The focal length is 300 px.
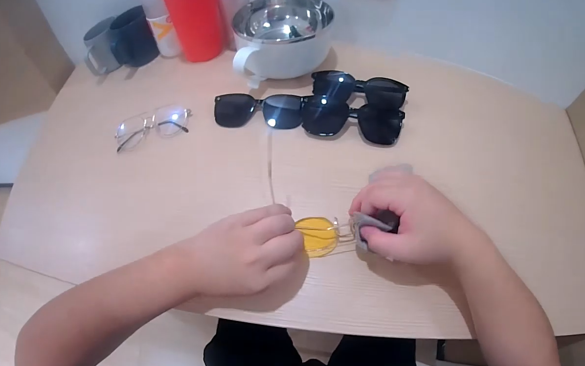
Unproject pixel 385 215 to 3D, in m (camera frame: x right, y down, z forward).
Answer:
(0.100, 0.034, 0.314)

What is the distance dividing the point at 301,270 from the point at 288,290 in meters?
0.03

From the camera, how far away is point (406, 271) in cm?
33.5

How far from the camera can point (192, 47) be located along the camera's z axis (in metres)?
0.51

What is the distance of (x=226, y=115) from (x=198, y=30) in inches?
7.68

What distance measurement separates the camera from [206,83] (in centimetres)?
47.5

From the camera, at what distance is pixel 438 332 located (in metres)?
0.29

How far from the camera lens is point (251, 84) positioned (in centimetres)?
45.8

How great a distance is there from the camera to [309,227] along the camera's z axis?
35.6 centimetres

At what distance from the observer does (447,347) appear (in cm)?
85.6

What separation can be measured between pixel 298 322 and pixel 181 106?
1.194 ft

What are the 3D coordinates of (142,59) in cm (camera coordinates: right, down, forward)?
(-30.8, -26.5, 52.9)

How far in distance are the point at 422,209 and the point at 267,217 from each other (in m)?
0.14

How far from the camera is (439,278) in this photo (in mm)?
326

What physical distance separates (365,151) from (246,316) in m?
0.27

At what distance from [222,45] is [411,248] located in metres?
0.48

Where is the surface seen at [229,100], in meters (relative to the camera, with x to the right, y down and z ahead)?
(-0.097, -0.129, 0.447)

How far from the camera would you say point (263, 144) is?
16.67 inches
